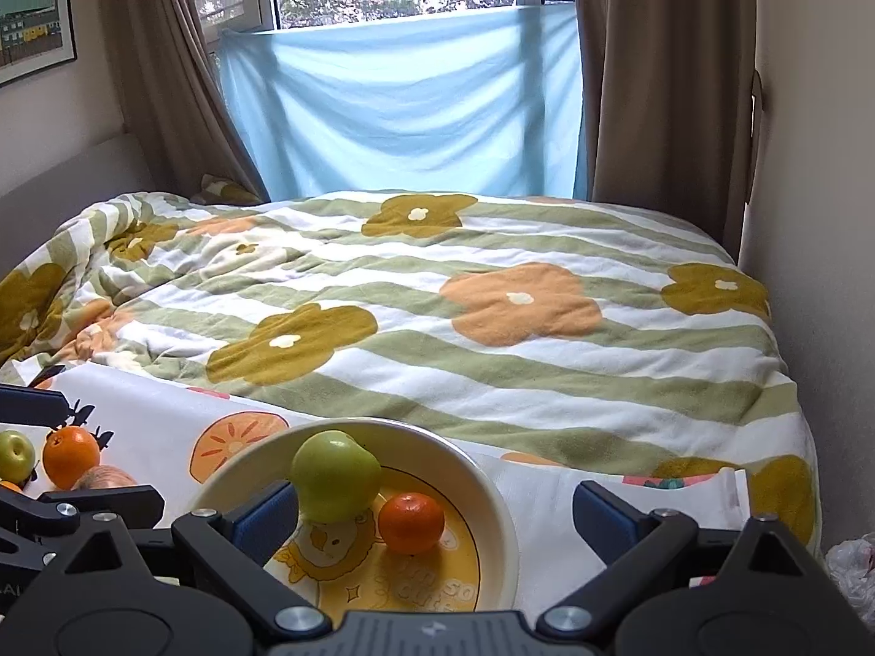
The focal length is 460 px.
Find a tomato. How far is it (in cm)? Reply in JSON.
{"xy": [410, 519], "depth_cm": 23.7}
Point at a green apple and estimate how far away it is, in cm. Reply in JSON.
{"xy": [334, 475], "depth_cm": 24.8}
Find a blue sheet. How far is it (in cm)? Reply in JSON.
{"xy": [471, 101], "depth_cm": 127.5}
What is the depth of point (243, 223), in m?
1.177
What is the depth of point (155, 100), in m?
1.304
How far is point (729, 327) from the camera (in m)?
0.637
